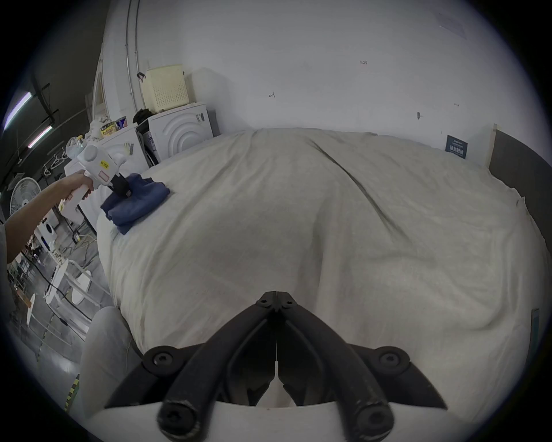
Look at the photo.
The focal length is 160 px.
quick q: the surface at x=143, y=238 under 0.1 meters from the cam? no
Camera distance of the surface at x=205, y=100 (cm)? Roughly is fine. about 120 centimeters
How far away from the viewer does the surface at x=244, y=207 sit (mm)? about 296 millimeters
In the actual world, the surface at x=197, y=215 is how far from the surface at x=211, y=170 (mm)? about 238 millimeters
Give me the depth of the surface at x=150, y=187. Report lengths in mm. about 370 millimeters
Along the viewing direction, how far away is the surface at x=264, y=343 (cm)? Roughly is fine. about 7 centimeters
